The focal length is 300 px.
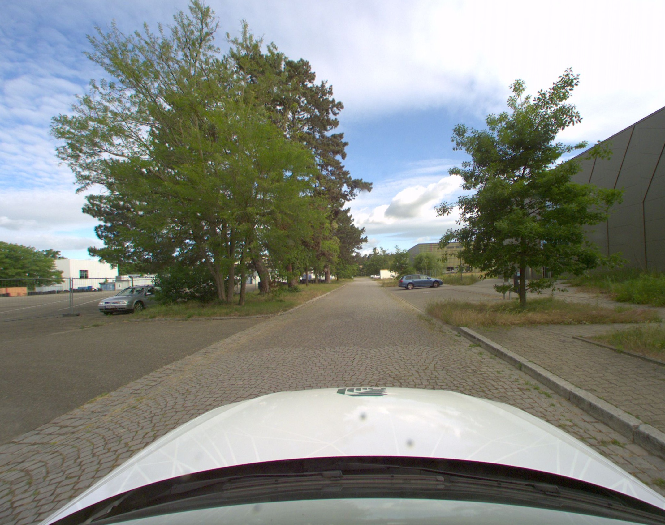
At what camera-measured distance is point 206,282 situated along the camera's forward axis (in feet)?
52.1

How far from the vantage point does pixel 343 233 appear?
47212 mm

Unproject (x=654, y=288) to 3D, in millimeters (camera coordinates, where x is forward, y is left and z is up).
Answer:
(9747, -11518, -905)

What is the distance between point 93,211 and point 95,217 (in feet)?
14.7

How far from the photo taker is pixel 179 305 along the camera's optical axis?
15804 mm

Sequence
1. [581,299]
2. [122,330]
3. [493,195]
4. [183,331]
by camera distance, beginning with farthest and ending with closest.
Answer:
[581,299]
[122,330]
[183,331]
[493,195]

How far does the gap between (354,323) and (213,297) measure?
9.98 metres

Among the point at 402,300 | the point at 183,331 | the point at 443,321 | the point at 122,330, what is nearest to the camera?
the point at 443,321

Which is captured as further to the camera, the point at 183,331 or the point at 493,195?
the point at 183,331

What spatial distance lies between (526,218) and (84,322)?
18.9 metres

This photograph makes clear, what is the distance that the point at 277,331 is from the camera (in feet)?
29.9

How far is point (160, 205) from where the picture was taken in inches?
505

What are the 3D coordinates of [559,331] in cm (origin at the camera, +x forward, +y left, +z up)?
(602, -491, -148)

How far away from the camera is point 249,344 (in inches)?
292

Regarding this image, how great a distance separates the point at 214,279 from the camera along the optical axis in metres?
15.6

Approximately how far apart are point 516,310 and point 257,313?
1013 cm

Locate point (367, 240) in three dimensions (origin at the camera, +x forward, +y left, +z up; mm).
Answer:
(54384, -6656, 3968)

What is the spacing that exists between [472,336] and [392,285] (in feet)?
110

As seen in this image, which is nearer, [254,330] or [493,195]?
[493,195]

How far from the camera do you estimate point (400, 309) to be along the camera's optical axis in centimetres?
1322

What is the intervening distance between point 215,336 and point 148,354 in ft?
7.07

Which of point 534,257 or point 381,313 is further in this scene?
point 381,313

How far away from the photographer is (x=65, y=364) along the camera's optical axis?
6.58 m
